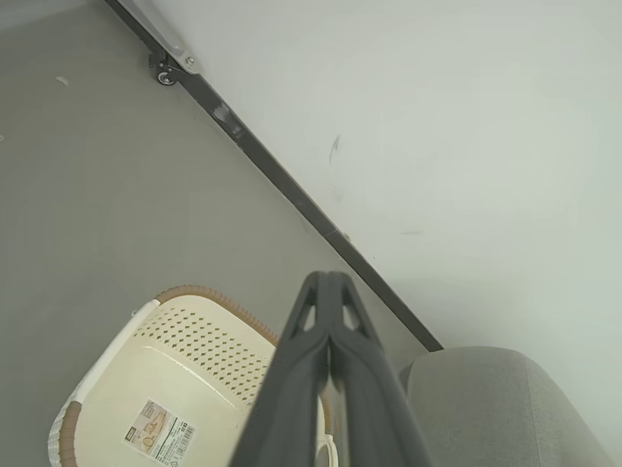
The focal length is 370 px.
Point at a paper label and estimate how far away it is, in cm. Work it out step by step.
Position in the image: (161, 432)
Edges: (135, 419), (187, 450)
Size in pixels = sqrt((187 - 135)^2 + (450 - 419)^2) = 61 px
True size: about 8.3 cm
Distance from the camera = focal length * true size / size in pixels = 370 * 8.3 / 61 = 50.3 cm
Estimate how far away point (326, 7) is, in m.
0.638
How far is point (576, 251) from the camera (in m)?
0.802
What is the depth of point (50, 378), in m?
0.416
